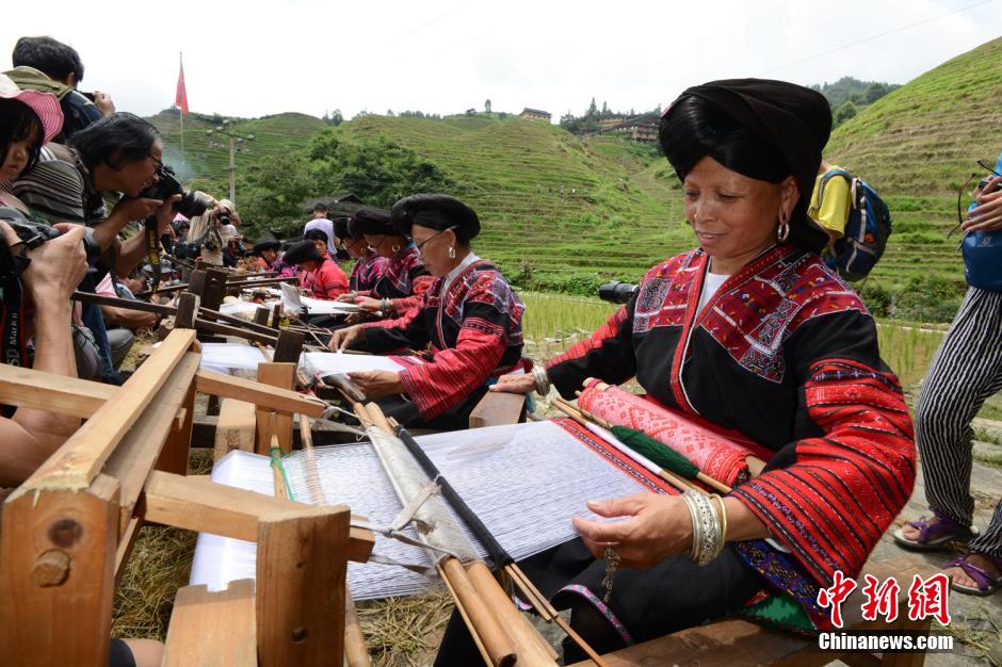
[request] Tell me: the bamboo weaving tool @ [495, 548] or the woman's black head wrap @ [754, 136], which is nearer the camera?
[reply] the bamboo weaving tool
[request] Is point [42, 540] more than 20 cm from where the picture was taken?
[reply] yep
[request] Need depth of point [739, 121] from the camera. (in cm) Round it.
[reply] 114 cm
[request] Where along the depth axis is point [818, 306], counting from the camera in cm? Round it.
[reply] 112 cm
[request] Quick check: how far is the bamboo weaving tool @ [495, 548] from point [818, 306] in cm? Round it.
[reply] 67 cm
